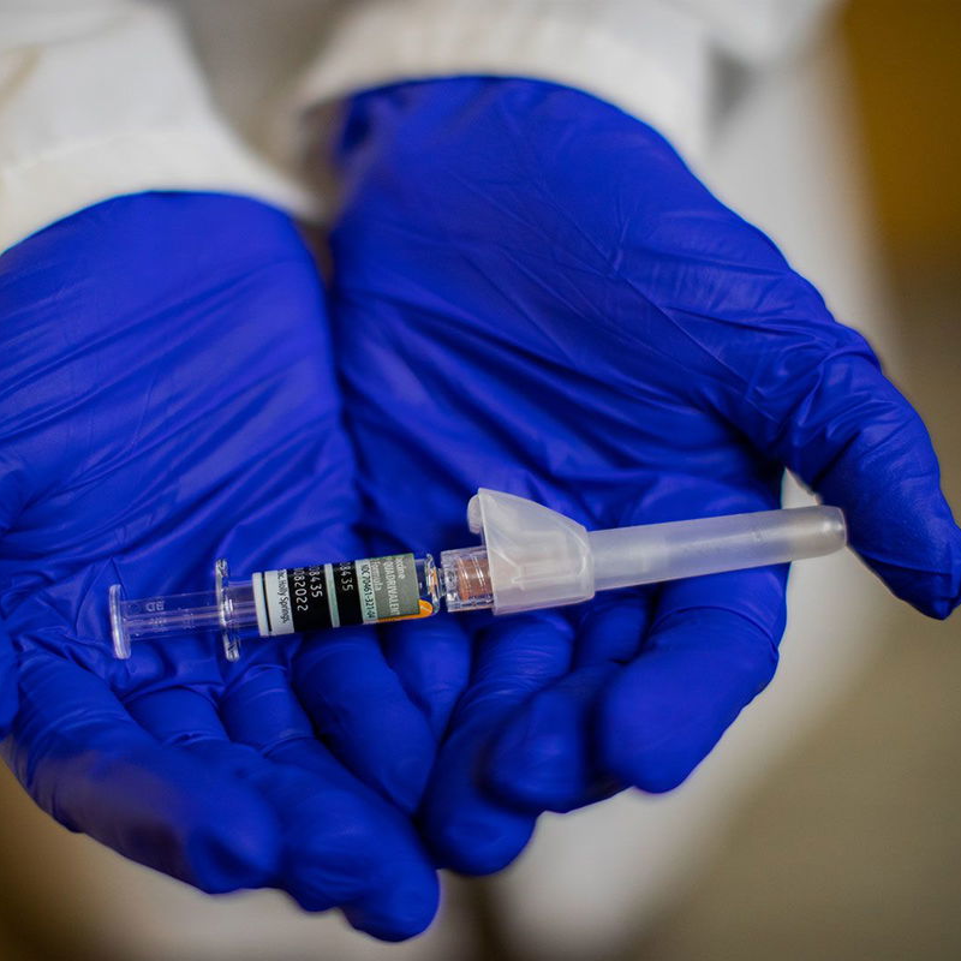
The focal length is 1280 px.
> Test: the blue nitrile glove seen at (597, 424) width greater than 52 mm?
yes
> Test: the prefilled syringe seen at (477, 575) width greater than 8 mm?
yes
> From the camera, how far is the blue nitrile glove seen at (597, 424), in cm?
~25.4 cm
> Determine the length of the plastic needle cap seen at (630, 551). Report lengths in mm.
~64 mm
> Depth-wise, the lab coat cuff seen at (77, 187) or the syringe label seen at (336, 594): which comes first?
the syringe label
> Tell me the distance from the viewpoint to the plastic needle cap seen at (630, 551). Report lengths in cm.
~22.6 cm
